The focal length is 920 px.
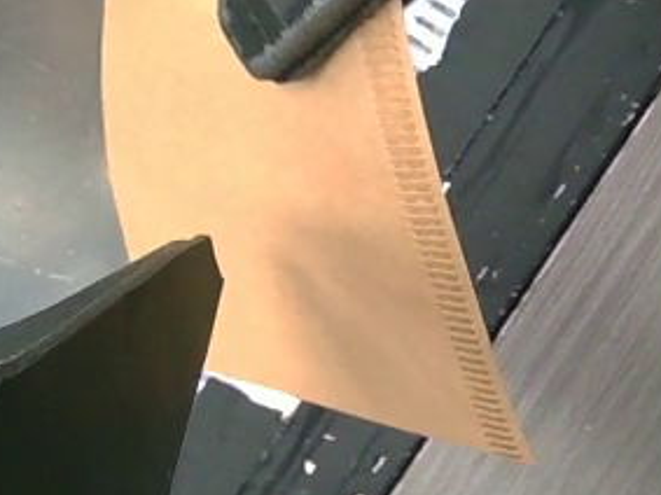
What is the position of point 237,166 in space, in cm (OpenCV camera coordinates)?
(-1.6, -1.5, 16.6)

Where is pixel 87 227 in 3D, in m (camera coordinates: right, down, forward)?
(-0.126, -0.012, 0.509)

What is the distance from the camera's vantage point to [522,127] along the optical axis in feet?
1.426

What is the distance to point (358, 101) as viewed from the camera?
13.6 cm

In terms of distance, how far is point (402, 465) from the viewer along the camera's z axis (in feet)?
1.464

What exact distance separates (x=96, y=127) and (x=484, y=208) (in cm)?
21.7

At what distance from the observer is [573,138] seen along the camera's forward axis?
0.426 metres

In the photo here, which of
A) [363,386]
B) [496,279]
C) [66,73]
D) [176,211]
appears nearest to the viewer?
[363,386]

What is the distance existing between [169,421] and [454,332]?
4.4cm

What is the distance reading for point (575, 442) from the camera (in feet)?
1.373

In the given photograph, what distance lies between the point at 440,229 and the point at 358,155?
1.7 cm

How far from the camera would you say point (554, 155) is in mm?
429

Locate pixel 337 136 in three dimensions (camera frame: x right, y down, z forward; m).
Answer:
(0.001, -0.017, 0.142)

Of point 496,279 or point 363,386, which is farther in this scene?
point 496,279

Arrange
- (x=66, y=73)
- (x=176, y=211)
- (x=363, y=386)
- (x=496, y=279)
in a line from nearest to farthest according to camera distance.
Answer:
(x=363, y=386) < (x=176, y=211) < (x=496, y=279) < (x=66, y=73)

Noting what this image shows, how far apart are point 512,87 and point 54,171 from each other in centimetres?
25.2

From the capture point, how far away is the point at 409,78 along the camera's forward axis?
12.8 centimetres

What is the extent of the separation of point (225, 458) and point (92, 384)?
371mm

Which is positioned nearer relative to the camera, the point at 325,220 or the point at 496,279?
the point at 325,220

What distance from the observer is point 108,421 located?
11.8 cm

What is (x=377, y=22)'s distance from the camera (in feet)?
0.420

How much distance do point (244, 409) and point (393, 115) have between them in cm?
35.7

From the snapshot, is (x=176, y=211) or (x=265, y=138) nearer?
(x=265, y=138)
